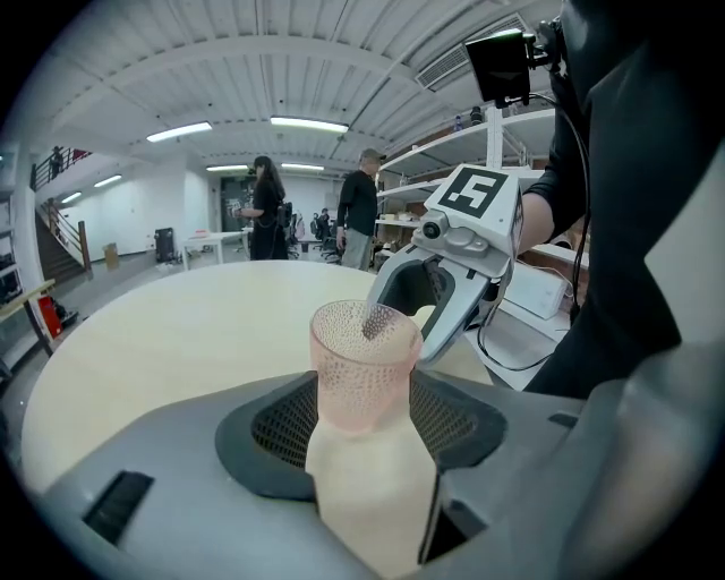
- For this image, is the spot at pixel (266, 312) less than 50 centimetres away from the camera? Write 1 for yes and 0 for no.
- 1
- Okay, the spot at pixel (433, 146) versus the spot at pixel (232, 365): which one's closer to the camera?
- the spot at pixel (232, 365)
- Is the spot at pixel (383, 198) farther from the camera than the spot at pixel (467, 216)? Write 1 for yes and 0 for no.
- 1
